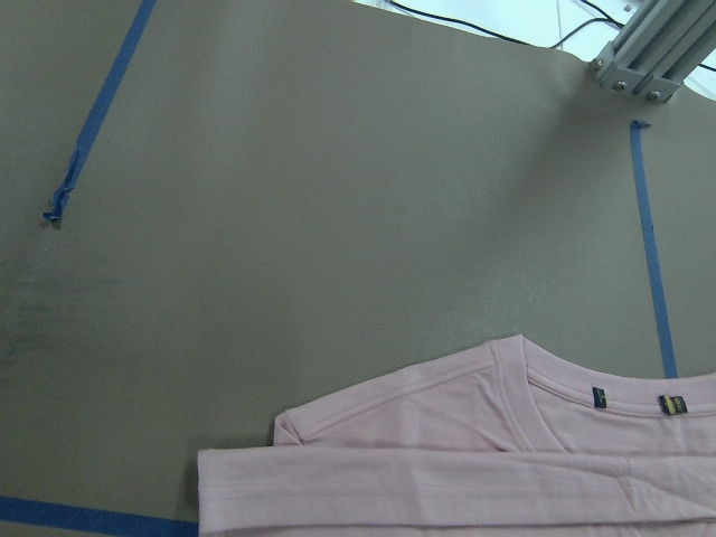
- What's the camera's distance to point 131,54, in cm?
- 36.0 cm
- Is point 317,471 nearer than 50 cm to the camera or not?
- yes
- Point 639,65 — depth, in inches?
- 16.5 in
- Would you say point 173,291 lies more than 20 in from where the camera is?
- no
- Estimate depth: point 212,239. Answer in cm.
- 31.4 cm
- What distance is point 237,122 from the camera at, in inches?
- 13.9 in
